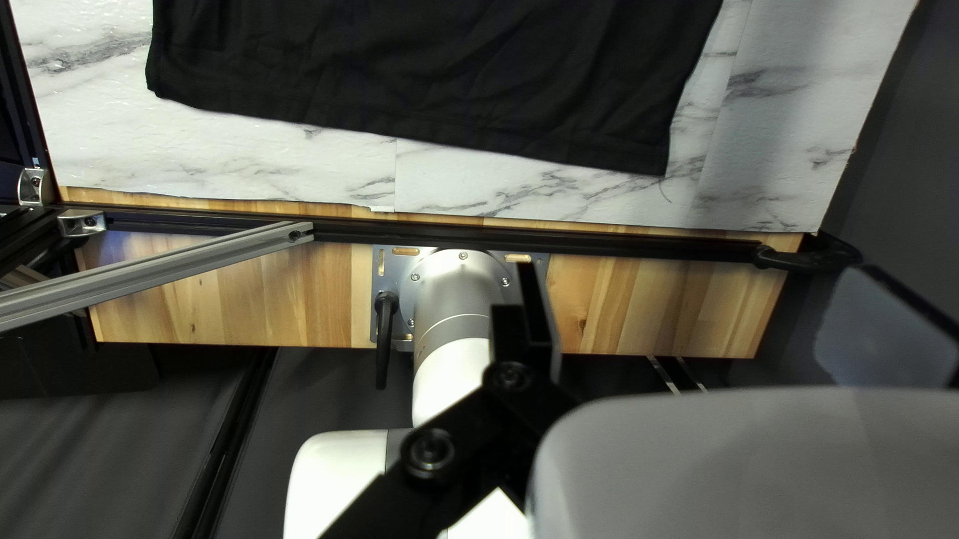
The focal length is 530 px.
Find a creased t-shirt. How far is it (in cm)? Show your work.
Location: (541, 79)
Endpoints: (149, 87), (682, 87)
Span in pixels = 682 - 149 = 533 px
Real span ~ 47.1 cm
Distance from the camera = focal length * real span / span in pixels = 530 * 47.1 / 533 = 46.8 cm
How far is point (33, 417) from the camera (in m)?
0.884
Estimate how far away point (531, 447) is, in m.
0.094
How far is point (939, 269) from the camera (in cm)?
50.3
